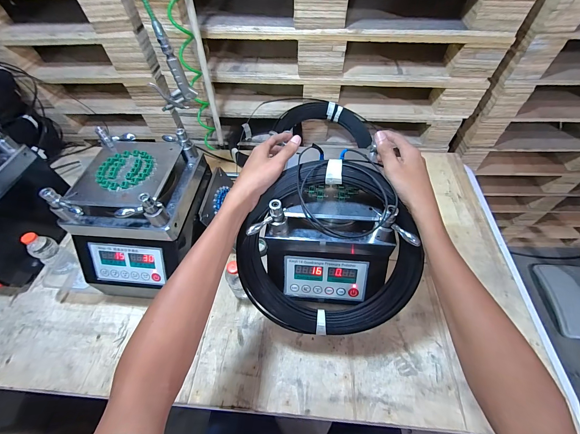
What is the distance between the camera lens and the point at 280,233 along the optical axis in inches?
17.40

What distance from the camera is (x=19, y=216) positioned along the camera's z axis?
2.259 ft

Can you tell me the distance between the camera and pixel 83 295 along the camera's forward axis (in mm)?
636

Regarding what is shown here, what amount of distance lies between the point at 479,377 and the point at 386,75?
81.6 centimetres

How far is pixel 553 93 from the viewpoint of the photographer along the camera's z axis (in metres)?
0.857

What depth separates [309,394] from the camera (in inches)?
19.86

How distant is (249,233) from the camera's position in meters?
0.406

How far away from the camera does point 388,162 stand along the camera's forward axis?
0.388m

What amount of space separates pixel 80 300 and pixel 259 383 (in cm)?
48.4

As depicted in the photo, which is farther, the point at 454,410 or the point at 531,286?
the point at 531,286

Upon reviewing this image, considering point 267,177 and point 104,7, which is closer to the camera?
point 267,177

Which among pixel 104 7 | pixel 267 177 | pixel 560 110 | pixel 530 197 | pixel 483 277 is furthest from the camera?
pixel 530 197

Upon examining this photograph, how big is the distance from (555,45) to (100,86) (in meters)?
1.454

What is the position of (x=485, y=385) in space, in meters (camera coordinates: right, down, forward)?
(0.214, 0.184, 0.282)

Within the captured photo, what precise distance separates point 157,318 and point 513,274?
778mm

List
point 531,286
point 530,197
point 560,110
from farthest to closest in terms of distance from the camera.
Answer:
point 531,286, point 530,197, point 560,110

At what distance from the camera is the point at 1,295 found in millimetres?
643

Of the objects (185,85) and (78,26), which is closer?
(185,85)

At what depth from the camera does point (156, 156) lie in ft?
1.703

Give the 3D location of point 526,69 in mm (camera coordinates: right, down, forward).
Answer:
(689, -431, 751)

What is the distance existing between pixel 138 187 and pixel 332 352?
0.506 m

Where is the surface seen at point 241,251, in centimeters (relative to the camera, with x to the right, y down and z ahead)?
(-8.1, 5.9, 43.7)

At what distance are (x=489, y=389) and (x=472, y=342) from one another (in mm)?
46
